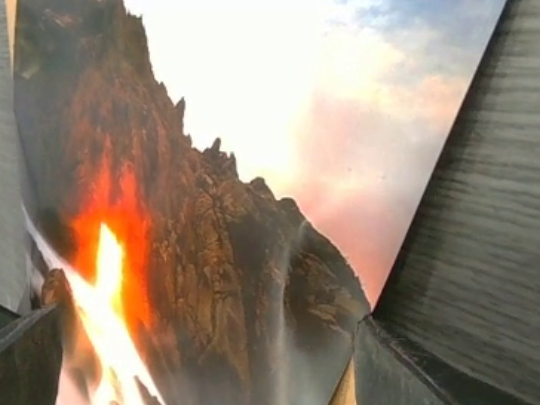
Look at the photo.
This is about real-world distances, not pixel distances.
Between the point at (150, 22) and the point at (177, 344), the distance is 121 mm.
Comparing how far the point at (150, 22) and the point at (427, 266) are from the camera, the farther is the point at (150, 22).
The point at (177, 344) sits 236 mm from the camera.
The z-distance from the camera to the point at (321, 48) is 168 mm.
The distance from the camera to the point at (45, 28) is 344 mm.
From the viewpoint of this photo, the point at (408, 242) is 149 mm away.
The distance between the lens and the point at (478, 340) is 135 mm.
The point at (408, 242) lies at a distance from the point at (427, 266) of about 7 mm.
